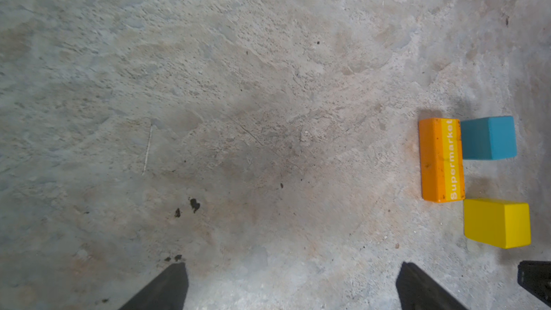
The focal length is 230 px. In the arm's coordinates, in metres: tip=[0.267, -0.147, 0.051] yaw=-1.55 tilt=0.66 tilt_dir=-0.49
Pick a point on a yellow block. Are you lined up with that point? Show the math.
Yellow block: pixel (496, 219)
Where the gripper would land if lowered straight down: (262, 242)
Offset right in the picture: about 0.172 m
Offset up in the picture: about 0.002 m
Picture right, in the arm's axes = (cos(yaw), sin(yaw)) = (cos(-1.55), sin(-1.55)) = (0.021, -1.000)
Picture up, in the arm's axes = (-sin(yaw), cos(yaw)) = (1.000, 0.021)
Move = offset right * picture right + offset up * picture up = 0.172 * (0.021, -1.000) + 0.002 * (1.000, 0.021) = (0.006, -0.172) m
Target = tip + move = (0.267, -0.147) + (0.006, -0.172) = (0.273, -0.319) m
Length of the move = sqrt(0.006^2 + (-0.172)^2) = 0.172 m
Lined up (within 0.02 m)? 0.172 >= 0.02, so no
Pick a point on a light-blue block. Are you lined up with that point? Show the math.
Light-blue block: pixel (489, 133)
Where the gripper would land if lowered straight down: (262, 242)
Offset right in the picture: about 0.161 m
Offset up in the picture: about 0.062 m
Picture right, in the arm's axes = (cos(yaw), sin(yaw)) = (cos(-1.55), sin(-1.55)) = (0.021, -1.000)
Picture up, in the arm's axes = (-sin(yaw), cos(yaw)) = (1.000, 0.021)
Move = offset right * picture right + offset up * picture up = 0.161 * (0.021, -1.000) + 0.062 * (1.000, 0.021) = (0.065, -0.160) m
Target = tip + move = (0.267, -0.147) + (0.065, -0.160) = (0.332, -0.307) m
Length of the move = sqrt(0.065^2 + (-0.160)^2) = 0.173 m
Lined up (within 0.02 m)? 0.173 >= 0.02, so no
